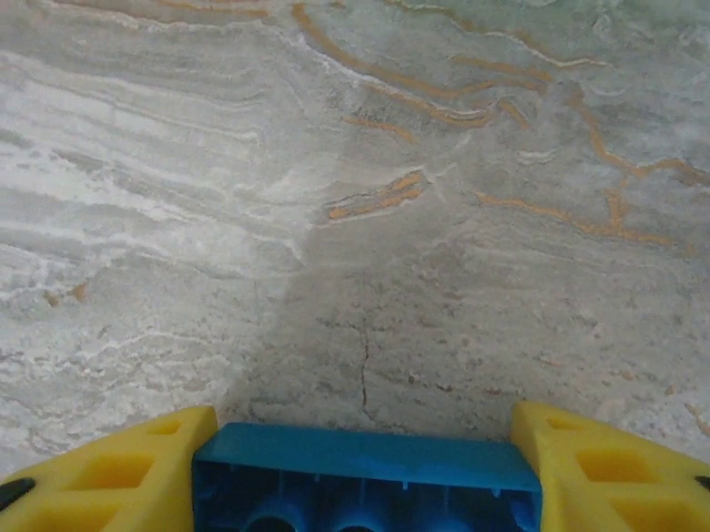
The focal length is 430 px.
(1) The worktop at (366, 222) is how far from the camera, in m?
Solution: 0.100 metres.
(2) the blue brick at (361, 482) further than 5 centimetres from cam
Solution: Yes.
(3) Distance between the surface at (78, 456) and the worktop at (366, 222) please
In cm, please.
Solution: 7.0 centimetres.
